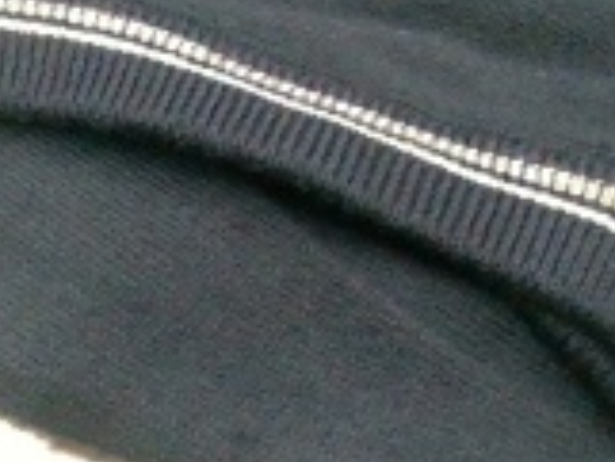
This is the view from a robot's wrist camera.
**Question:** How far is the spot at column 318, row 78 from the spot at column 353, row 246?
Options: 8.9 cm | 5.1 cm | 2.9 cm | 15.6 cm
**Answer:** 2.9 cm

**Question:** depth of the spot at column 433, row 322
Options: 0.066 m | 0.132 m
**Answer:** 0.132 m

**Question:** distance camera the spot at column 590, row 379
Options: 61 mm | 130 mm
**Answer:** 130 mm

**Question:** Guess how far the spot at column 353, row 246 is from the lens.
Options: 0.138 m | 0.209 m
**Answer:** 0.138 m

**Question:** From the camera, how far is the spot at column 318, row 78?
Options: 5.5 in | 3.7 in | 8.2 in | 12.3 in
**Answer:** 5.5 in

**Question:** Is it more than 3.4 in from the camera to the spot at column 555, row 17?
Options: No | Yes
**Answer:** Yes

